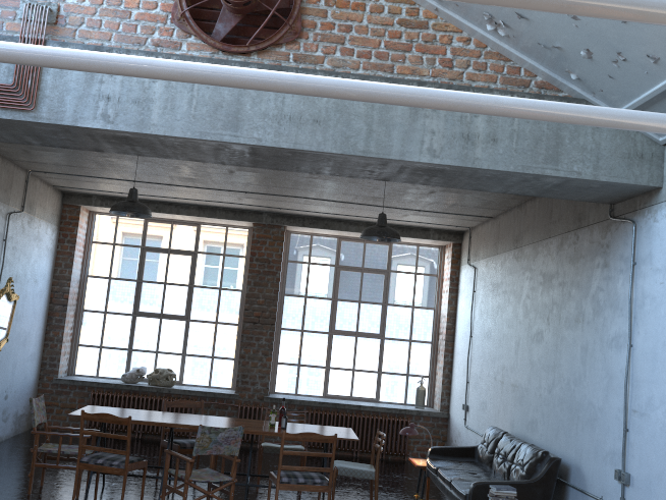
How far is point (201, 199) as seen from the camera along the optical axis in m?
14.5

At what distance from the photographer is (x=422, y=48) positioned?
7368 mm

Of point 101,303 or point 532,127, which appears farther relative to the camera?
point 101,303

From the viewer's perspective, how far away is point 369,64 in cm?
733

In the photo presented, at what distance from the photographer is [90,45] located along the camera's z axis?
7102 mm

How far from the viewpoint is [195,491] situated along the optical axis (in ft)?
35.7

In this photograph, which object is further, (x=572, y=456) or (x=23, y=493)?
(x=23, y=493)

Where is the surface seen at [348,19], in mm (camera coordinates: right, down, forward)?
(130, -1898, 7352)

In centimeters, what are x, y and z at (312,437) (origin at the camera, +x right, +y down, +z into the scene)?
(-21, 189, 929)

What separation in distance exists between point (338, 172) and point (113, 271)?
895 cm

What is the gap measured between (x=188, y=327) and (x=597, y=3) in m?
13.9

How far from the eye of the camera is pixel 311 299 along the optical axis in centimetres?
1617

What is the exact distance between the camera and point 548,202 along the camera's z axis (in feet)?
34.5

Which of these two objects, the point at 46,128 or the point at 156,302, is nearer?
the point at 46,128

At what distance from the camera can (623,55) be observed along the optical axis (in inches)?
249

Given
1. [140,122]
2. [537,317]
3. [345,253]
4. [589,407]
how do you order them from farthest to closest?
1. [345,253]
2. [537,317]
3. [589,407]
4. [140,122]

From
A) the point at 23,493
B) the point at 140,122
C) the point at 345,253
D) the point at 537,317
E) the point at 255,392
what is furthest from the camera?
the point at 345,253

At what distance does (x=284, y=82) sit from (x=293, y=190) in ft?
28.6

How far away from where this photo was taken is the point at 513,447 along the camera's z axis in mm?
9859

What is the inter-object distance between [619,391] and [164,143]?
4.42m

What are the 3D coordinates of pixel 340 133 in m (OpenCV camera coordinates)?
(0.06, -0.93, 7.16)

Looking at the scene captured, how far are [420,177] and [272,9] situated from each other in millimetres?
1952

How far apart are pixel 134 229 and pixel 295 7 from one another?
951 centimetres
